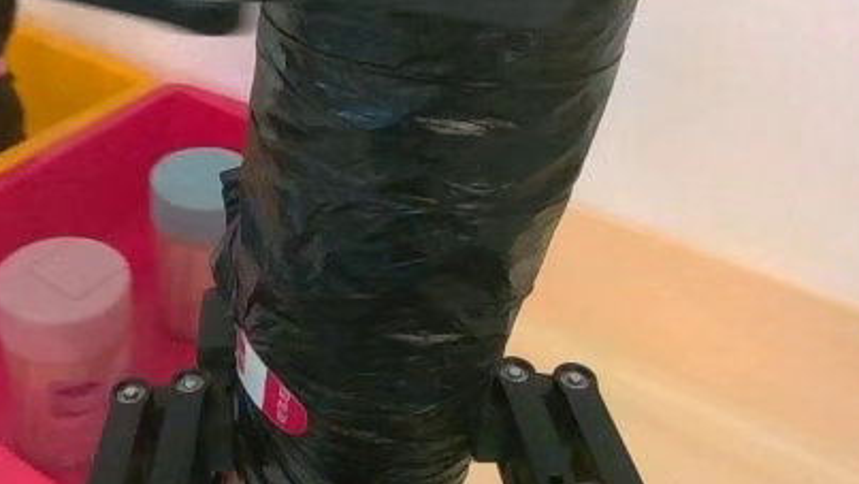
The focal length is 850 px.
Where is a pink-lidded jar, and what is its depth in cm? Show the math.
Pixel: (62, 288)
Edges: (7, 362), (126, 362)
Span in pixels = 126 - 7 = 119 px
Physical span: about 4.3 cm
Distance from the camera = focal length * physical span / span in pixels = 850 * 4.3 / 119 = 30.7 cm
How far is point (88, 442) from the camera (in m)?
0.328
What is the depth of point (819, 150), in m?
0.344
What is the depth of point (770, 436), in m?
0.382
